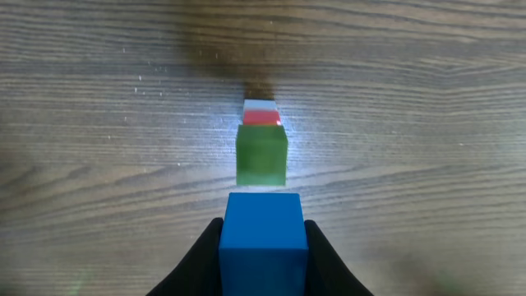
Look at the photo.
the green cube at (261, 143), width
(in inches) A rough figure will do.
1 inch

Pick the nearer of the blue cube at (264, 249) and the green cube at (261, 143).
the blue cube

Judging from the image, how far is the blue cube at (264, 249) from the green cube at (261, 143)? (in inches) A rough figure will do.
3 inches

